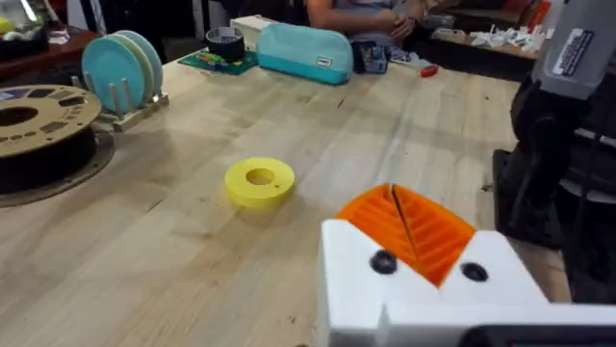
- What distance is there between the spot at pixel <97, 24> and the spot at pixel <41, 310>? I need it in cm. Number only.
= 278.4
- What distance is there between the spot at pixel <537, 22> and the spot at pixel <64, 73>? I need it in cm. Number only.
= 198.0
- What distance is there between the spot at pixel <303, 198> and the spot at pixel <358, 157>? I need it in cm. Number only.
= 13.0
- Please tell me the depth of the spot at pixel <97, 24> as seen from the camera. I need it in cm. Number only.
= 248.8
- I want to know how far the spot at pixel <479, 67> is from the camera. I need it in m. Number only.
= 0.933
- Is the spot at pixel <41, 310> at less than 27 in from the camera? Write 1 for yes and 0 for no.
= 1
